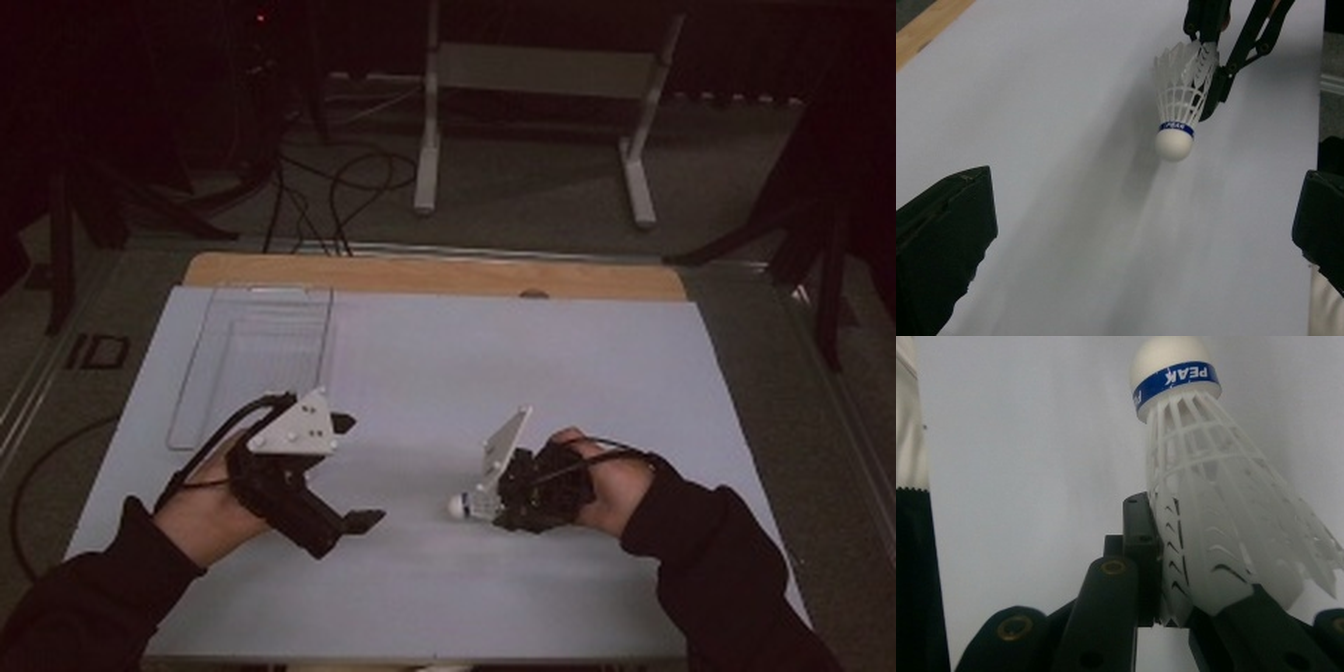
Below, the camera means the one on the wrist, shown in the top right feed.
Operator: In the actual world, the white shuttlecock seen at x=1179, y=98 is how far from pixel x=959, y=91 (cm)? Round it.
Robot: 28
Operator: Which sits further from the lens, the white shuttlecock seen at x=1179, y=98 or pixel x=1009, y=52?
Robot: pixel x=1009, y=52
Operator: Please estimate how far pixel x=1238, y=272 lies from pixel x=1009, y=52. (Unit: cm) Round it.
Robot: 37
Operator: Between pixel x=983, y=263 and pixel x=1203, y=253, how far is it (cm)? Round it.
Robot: 18
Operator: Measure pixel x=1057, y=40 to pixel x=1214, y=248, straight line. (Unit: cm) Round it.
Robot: 33
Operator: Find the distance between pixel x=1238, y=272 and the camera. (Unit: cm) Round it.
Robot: 24
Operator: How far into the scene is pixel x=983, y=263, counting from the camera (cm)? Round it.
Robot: 25
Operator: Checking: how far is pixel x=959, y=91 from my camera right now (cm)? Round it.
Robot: 36
